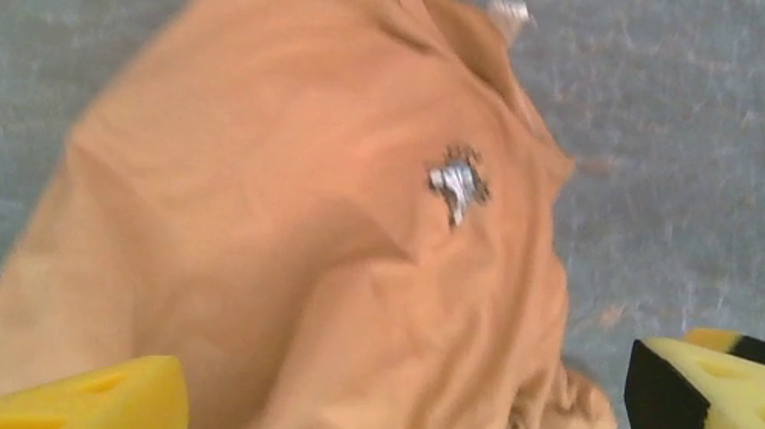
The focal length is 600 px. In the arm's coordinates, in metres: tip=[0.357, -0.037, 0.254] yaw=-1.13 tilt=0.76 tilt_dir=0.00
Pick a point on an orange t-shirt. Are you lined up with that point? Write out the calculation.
Orange t-shirt: pixel (267, 283)
Going straight down, the gripper lands at: (242, 313)
Offset right in the image ~ 0.012 m
Offset up in the image ~ 0.015 m
Image right, in the arm's axes = (cos(yaw), sin(yaw)) = (cos(-1.13), sin(-1.13)) = (0.427, -0.904)
Image up, in the arm's axes = (-sin(yaw), cos(yaw)) = (0.904, 0.427)
Move = offset right * image right + offset up * image up = 0.012 * (0.427, -0.904) + 0.015 * (0.904, 0.427) = (0.019, -0.004) m
Target = tip + move = (0.357, -0.037) + (0.019, -0.004) = (0.376, -0.041) m
Distance to move = sqrt(0.019**2 + (-0.004)**2) = 0.019 m
Lined up (within 0.02 m)? 0.019 < 0.02, so yes
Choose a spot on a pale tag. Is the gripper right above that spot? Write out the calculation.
Pale tag: pixel (509, 14)
Going straight down, the gripper lands at: (242, 313)
Offset right in the image ~ 0.169 m
Offset up in the image ~ 0.192 m
Image right, in the arm's axes = (cos(yaw), sin(yaw)) = (cos(-1.13), sin(-1.13)) = (0.427, -0.904)
Image up, in the arm's axes = (-sin(yaw), cos(yaw)) = (0.904, 0.427)
Move = offset right * image right + offset up * image up = 0.169 * (0.427, -0.904) + 0.192 * (0.904, 0.427) = (0.246, -0.071) m
Target = tip + move = (0.357, -0.037) + (0.246, -0.071) = (0.603, -0.108) m
Distance to move = sqrt(0.246**2 + (-0.071)**2) = 0.256 m
Lined up (within 0.02 m)? 0.256 >= 0.02, so no
